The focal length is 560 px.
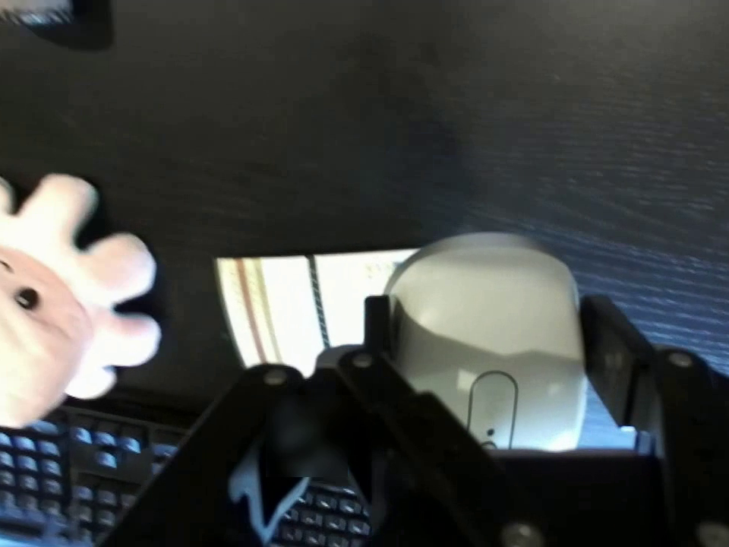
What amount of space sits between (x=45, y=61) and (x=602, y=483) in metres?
0.375

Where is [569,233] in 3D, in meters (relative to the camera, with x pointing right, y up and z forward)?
(0.130, 0.025, 0.349)

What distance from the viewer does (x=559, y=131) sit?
0.322 metres

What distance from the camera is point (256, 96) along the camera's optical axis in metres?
0.334

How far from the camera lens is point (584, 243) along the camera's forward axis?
1.149 feet

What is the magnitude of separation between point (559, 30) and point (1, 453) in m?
0.501

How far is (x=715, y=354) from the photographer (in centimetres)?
37.4

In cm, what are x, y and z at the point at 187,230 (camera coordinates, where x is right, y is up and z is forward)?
(-11.9, 2.9, 38.1)

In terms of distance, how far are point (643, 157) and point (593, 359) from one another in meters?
0.219

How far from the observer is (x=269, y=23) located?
0.315m

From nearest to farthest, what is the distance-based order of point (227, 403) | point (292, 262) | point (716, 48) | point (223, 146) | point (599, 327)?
point (227, 403) → point (599, 327) → point (716, 48) → point (223, 146) → point (292, 262)

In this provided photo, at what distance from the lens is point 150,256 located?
388 mm

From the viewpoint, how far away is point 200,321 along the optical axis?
41.4 cm

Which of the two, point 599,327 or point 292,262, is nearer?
point 599,327

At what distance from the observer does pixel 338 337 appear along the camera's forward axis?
39.5 cm

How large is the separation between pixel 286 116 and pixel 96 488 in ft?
1.109

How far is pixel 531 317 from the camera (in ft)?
0.502

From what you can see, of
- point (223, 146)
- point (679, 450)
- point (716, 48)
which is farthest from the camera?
point (223, 146)

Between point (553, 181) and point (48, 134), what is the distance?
1.041 feet

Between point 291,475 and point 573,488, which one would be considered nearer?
point 573,488

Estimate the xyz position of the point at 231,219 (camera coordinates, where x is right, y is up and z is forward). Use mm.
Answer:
(-88, 36, 373)

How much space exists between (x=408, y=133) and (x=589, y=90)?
0.105 meters

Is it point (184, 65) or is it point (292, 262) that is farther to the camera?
point (292, 262)
